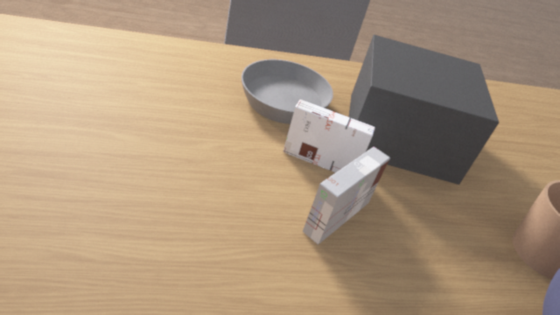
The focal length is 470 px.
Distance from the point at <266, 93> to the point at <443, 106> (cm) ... 22.8
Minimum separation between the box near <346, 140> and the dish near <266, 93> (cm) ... 2.9
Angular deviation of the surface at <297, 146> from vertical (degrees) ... 0
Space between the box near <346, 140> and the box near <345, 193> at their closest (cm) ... 2.1
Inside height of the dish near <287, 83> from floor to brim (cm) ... 2.1
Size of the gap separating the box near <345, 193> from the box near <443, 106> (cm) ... 6.5
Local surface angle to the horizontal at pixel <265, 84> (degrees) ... 0
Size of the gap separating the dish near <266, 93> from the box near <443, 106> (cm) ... 2.9
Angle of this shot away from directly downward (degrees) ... 50
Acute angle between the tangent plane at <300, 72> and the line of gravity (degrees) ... 21
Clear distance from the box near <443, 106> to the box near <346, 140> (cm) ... 2.4
